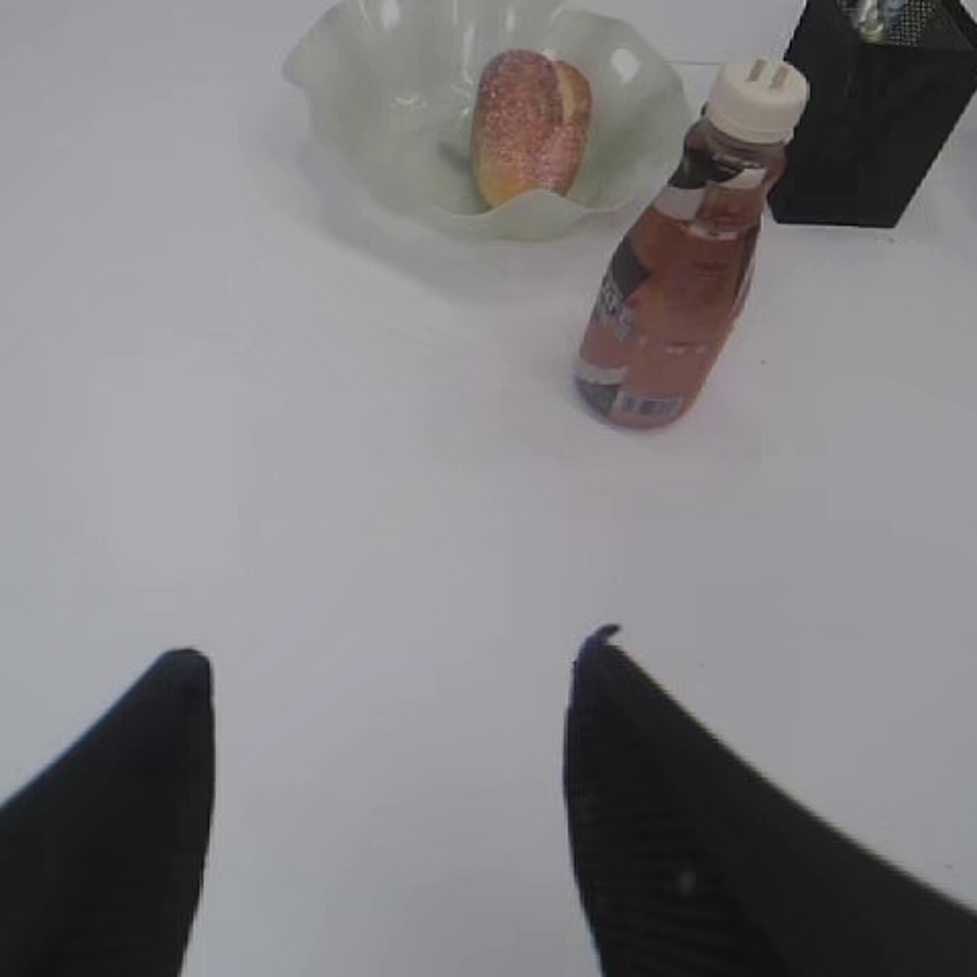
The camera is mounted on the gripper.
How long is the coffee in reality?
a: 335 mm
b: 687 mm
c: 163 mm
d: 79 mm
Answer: c
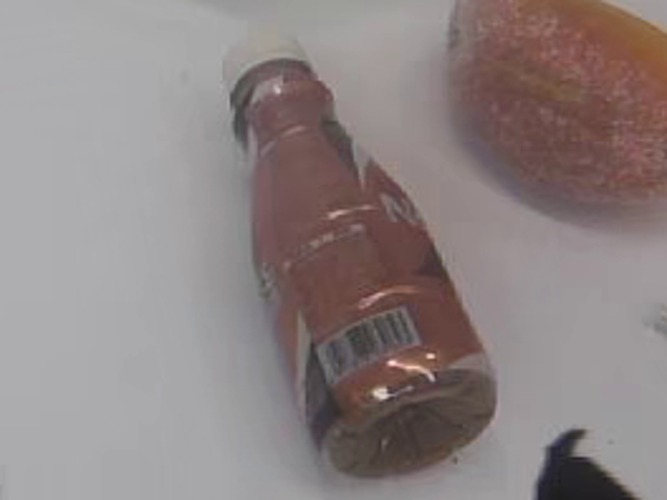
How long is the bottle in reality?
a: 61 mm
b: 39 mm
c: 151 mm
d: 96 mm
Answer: c
